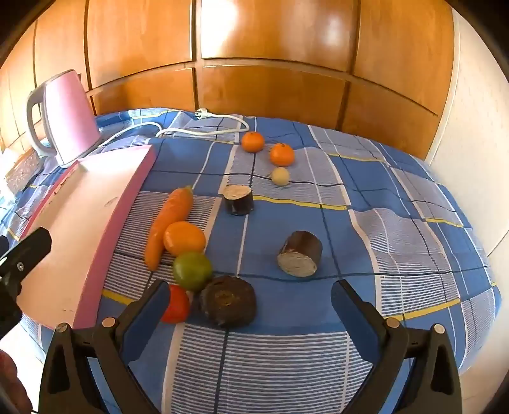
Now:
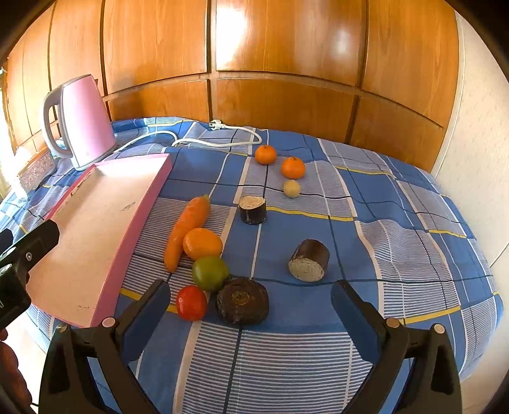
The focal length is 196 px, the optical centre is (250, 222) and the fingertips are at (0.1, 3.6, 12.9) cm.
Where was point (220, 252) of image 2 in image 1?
[204, 246]
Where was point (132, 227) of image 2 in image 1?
[112, 224]
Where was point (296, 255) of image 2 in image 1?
[286, 248]
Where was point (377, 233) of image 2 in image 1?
[372, 223]
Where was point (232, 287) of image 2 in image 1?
[215, 286]
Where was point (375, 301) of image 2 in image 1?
[372, 297]
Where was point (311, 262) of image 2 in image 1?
[302, 256]
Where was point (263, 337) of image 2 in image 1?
[251, 340]
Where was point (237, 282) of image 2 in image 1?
[220, 281]
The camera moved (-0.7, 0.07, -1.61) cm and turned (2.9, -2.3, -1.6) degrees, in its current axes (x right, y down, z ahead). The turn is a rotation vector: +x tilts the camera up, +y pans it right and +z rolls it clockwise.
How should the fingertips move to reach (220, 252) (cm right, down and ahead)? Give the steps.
Same point in image 1: (204, 246)
Lens distortion: small
Without the rotation = (204, 246) rotated by (-2.9, 2.3, 1.6) degrees = (211, 255)
Shift in x = 211 - 220 = -9 px, too small to triangulate
Depth by eye ≈ 19.1 cm
Right of the camera = (x - centre x) * depth / focal length = (220 - 250) * 19.1 / 196 = -2.9 cm
Down from the camera = (y - centre y) * depth / focal length = (252 - 222) * 19.1 / 196 = 2.9 cm
From the fingertips = (right, down, depth) - fingertips = (-2.9, 2.9, 19.1) - (0.1, 3.6, 12.9) = (-3.0, -0.7, 6.2) cm
Between the fingers? no
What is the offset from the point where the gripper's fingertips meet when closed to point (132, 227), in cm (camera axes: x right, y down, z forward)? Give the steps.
Same point in image 1: (112, 224)
Lens distortion: too large to triangulate
Depth by eye ≈ 18.7 cm
Right of the camera ≈ -12.9 cm
Down from the camera ≈ 0.6 cm
From the fingertips = (right, down, depth) - fingertips = (-12.9, 0.6, 18.7) - (0.1, 3.6, 12.9) = (-13.0, -3.0, 5.8) cm
Between the fingers? no
